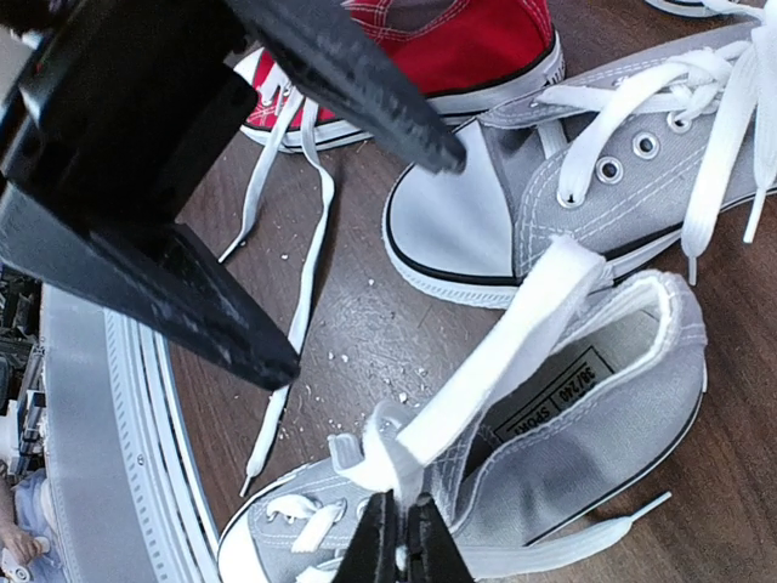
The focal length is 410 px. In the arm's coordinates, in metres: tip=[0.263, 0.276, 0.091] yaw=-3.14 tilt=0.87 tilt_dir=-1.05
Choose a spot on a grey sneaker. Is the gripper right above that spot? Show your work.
Grey sneaker: pixel (514, 462)
Spot straight below the gripper: (401, 509)
Gap right in the picture ≈ 0.018 m
Gap up in the picture ≈ 0.008 m
Picture right, in the arm's axes = (cos(yaw), sin(yaw)) = (cos(-3.14), sin(-3.14)) = (-1.000, -0.002)
Picture up, in the arm's axes = (-sin(yaw), cos(yaw)) = (0.002, -1.000)
Move = gap right × picture right + gap up × picture up = 0.018 × (-1.000, -0.002) + 0.008 × (0.002, -1.000) = (-0.018, -0.008) m
New position = tip + move = (0.263, 0.276) + (-0.018, -0.008) = (0.245, 0.268) m
Length of the move = √((-0.018)² + (-0.008)²) = 0.01970 m
Lined up (within 0.02 m)? 0.01970 < 0.02, so yes
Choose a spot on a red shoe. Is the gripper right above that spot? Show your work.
Red shoe: pixel (474, 55)
Spot straight below the gripper: (401, 509)
Gap right in the picture ≈ 0.022 m
Gap up in the picture ≈ 0.172 m
Picture right, in the arm's axes = (cos(yaw), sin(yaw)) = (cos(-3.14), sin(-3.14)) = (-1.000, -0.002)
Picture up, in the arm's axes = (-sin(yaw), cos(yaw)) = (0.002, -1.000)
Move = gap right × picture right + gap up × picture up = 0.022 × (-1.000, -0.002) + 0.172 × (0.002, -1.000) = (-0.022, -0.172) m
New position = tip + move = (0.263, 0.276) + (-0.022, -0.172) = (0.241, 0.104) m
Length of the move = √((-0.022)² + (-0.172)²) = 0.173 m
Lined up (within 0.02 m)? 0.173 ≥ 0.02, so no
